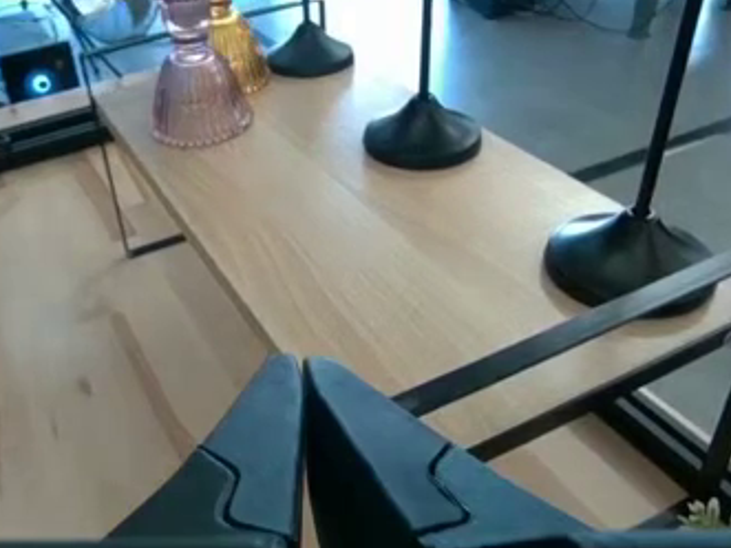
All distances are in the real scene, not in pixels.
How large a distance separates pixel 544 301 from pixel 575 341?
0.059m

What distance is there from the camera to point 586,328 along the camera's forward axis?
273 millimetres

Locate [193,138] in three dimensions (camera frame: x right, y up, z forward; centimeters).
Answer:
(-11.1, 8.7, 45.1)

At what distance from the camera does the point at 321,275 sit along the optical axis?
340 mm

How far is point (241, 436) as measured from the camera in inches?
3.02

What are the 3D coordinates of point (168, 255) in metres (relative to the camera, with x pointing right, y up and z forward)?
(-0.172, 0.016, 0.610)

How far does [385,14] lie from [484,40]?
1.679 feet

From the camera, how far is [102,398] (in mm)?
474

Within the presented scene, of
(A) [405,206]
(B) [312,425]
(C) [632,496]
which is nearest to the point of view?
(B) [312,425]

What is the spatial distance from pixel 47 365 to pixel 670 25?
11.364ft

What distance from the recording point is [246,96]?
1.664 ft

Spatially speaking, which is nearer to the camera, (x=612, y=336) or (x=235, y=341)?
(x=612, y=336)

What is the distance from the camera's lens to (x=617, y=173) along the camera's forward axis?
7.778ft

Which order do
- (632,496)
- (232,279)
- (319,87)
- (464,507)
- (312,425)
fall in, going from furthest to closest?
1. (319,87)
2. (632,496)
3. (232,279)
4. (312,425)
5. (464,507)

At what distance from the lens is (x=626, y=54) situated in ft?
10.260

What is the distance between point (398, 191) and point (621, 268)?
0.421 feet

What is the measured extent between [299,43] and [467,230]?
0.247 meters

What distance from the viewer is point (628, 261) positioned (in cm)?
31.7

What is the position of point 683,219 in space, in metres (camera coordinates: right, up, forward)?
(0.863, 0.150, 2.153)

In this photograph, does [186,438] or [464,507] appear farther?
[186,438]

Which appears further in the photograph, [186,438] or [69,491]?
[186,438]

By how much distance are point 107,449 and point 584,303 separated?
0.298m

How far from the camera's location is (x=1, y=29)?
235.0cm
